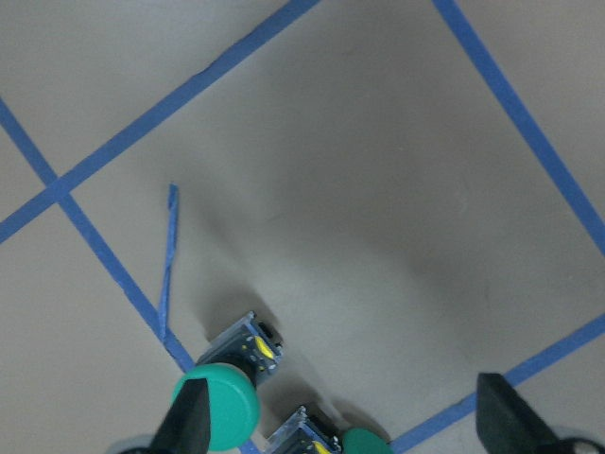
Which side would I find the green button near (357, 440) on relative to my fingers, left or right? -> right
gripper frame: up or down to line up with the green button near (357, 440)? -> down
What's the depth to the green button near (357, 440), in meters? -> 0.248
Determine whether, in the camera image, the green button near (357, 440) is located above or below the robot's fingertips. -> below
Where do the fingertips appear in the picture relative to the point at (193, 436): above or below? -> above
